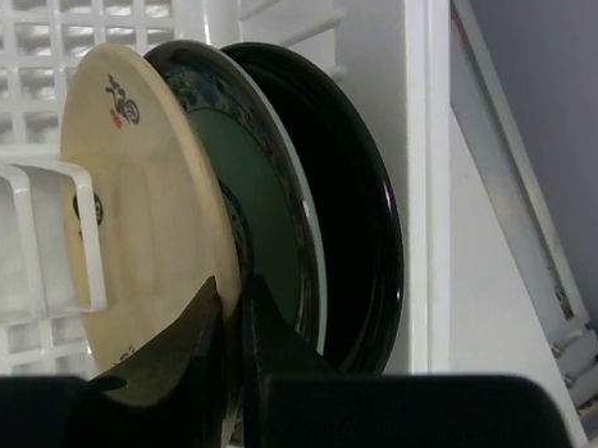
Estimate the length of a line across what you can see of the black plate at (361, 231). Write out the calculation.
True span ≈ 10.0 cm
Opposite edges: (284, 47), (387, 359)
Span in pixels = √((387 − 284)² + (359 − 47)²) = 329 px
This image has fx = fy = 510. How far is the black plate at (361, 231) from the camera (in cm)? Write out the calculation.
Distance from the camera = focal length × true span / span in pixels = 510 × 10.0 / 329 = 15.5 cm
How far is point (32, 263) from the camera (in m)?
0.249
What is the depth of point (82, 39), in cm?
24.9
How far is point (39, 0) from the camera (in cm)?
24.2
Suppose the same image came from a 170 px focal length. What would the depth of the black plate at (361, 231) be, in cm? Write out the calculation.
Distance from the camera = focal length × true span / span in pixels = 170 × 10.0 / 329 = 5.2 cm
